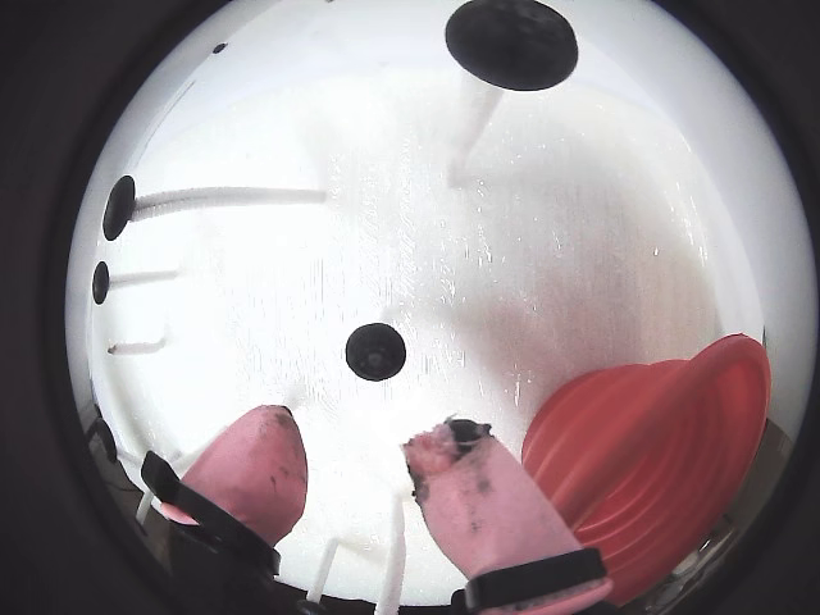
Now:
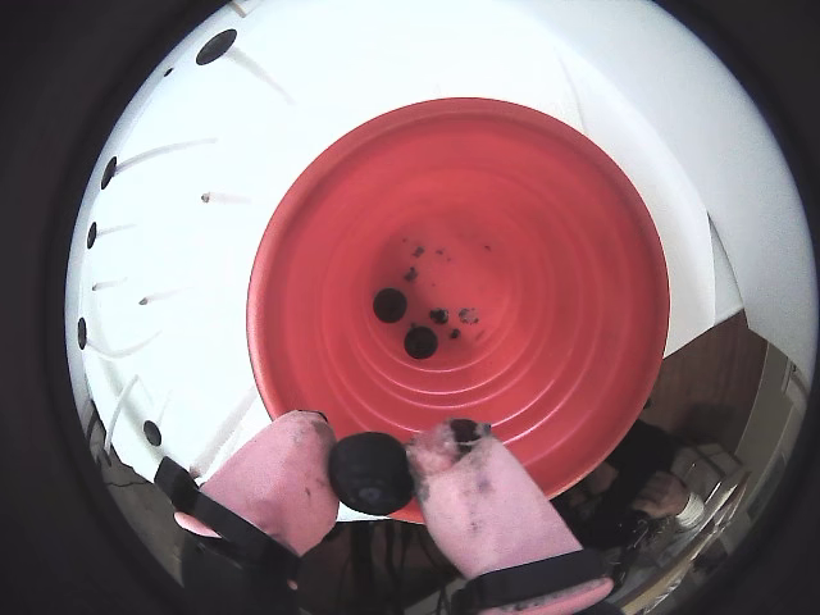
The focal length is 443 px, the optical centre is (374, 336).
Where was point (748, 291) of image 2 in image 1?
out of view
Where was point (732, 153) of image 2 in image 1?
out of view
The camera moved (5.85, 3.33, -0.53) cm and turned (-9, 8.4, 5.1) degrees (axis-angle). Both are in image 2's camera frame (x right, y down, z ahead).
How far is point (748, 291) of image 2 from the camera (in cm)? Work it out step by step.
Match in image 1: out of view, so can't triangulate
Depth ≈ 14.4 cm
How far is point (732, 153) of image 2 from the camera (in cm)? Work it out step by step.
Match in image 1: out of view, so can't triangulate
Depth ≈ 14.5 cm
